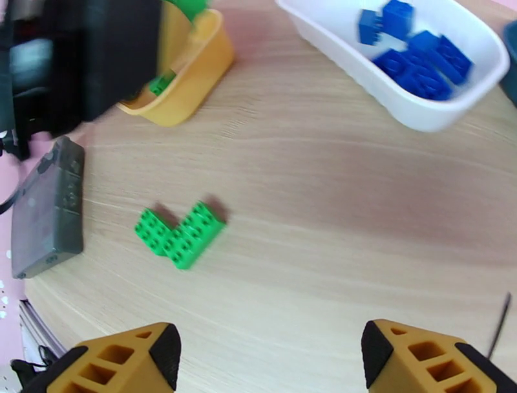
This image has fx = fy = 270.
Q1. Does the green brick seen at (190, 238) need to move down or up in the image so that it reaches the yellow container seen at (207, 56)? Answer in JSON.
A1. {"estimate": "up"}

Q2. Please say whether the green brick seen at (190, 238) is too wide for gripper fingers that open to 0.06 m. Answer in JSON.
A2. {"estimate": false}

